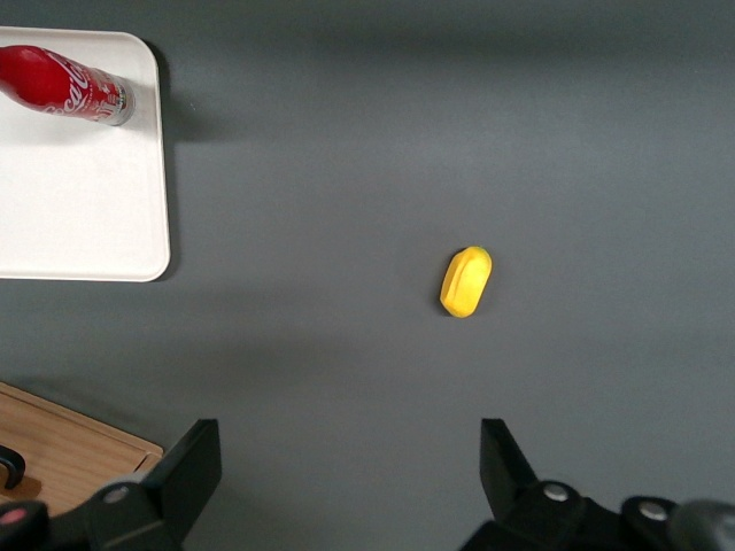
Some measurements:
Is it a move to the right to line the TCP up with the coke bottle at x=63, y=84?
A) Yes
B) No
B
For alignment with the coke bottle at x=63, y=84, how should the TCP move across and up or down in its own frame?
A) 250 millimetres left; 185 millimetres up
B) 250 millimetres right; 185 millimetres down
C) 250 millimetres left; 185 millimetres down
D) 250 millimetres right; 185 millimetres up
A
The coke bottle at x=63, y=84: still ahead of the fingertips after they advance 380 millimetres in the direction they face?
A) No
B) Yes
A
